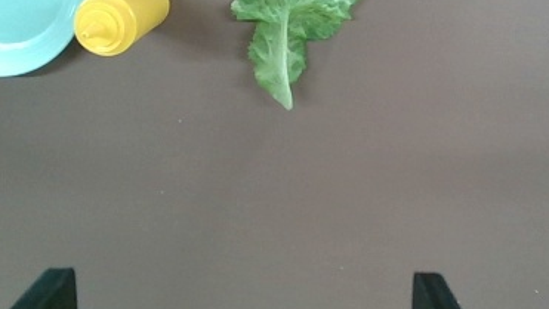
How distant is the lettuce leaf at pixel [295, 2] from the gripper fingertips? In m, please. Roughly is fine.
Answer:
About 0.40 meters
